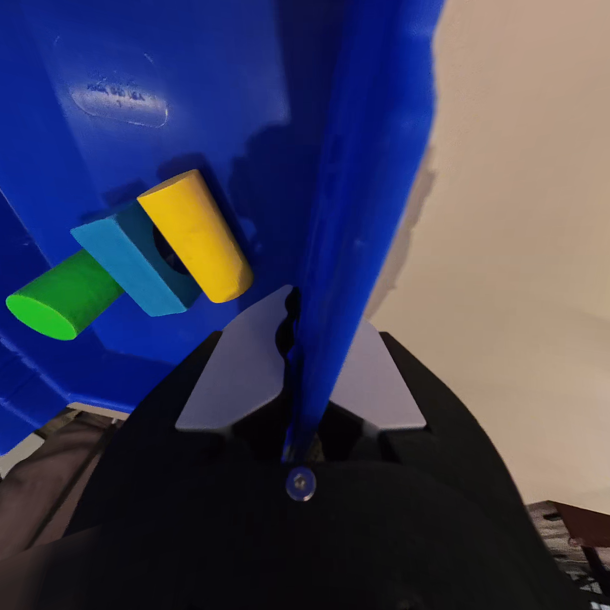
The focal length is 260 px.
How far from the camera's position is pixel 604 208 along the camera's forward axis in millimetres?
112

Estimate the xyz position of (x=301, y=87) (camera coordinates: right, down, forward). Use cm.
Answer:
(-0.1, -8.6, 10.1)

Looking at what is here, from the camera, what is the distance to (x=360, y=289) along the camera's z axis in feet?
0.159

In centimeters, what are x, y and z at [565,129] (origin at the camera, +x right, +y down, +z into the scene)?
(9.8, -6.6, 9.7)

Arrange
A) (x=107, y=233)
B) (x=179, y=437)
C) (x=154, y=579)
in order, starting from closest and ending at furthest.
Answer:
(x=154, y=579)
(x=179, y=437)
(x=107, y=233)

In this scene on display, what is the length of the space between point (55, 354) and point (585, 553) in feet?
12.865

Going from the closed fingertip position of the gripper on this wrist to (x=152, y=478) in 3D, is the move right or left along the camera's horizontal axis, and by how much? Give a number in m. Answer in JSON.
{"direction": "left", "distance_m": 0.031}

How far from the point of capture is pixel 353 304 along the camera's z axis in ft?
0.165

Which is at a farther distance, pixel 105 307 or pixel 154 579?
pixel 105 307

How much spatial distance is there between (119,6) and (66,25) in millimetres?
27

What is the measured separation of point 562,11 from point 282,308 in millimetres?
132

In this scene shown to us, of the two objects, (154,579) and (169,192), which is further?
(169,192)

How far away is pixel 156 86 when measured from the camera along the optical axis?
0.109 meters

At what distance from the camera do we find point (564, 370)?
0.601ft

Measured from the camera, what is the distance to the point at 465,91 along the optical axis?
0.309ft

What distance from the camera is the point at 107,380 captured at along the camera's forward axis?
233 mm

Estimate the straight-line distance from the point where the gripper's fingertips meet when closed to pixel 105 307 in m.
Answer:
0.113

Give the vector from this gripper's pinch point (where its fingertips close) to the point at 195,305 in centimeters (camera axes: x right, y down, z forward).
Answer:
(-8.2, 0.7, 4.9)

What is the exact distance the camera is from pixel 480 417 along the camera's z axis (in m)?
0.243

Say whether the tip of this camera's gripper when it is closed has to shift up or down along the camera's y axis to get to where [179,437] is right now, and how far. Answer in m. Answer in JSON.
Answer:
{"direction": "down", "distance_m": 0.039}

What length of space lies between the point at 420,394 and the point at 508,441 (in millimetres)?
288

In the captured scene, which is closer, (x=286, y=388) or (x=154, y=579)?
(x=154, y=579)

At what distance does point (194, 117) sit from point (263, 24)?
0.146 feet

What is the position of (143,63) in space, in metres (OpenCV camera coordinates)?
(-0.066, -0.099, 0.105)

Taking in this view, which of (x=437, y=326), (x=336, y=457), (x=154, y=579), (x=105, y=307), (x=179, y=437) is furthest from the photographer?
(x=437, y=326)

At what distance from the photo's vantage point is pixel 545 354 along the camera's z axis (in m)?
0.176

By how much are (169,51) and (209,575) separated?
0.159 meters
